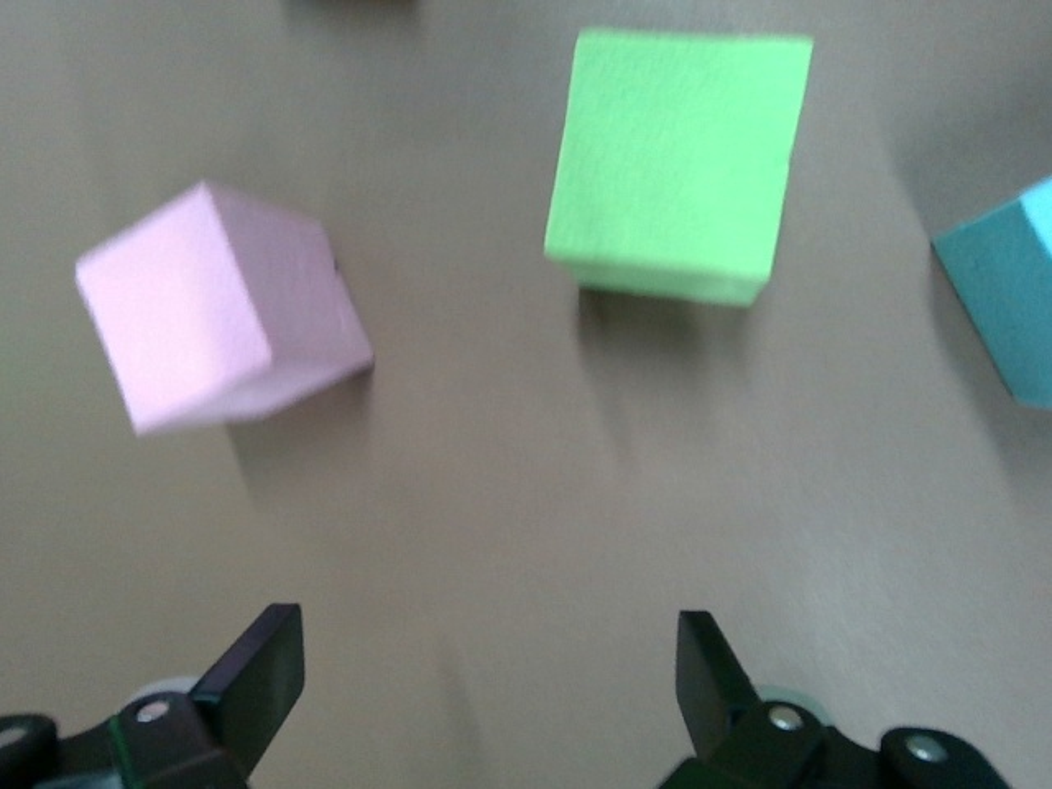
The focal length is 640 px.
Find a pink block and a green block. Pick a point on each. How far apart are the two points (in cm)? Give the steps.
Pink block: at (222, 311), depth ≈ 19.9 cm
Green block: at (678, 166), depth ≈ 16.7 cm
Offset across the image ≈ 14.0 cm
Depth offset = 19.9 - 16.7 = 3.2 cm
Straight-line distance = √(offset across the image² + depth offset²) = √(14.0² + 3.2²) = 14.4 cm
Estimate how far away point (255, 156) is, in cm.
26.2
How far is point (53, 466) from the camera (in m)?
0.30
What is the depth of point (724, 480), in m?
0.23
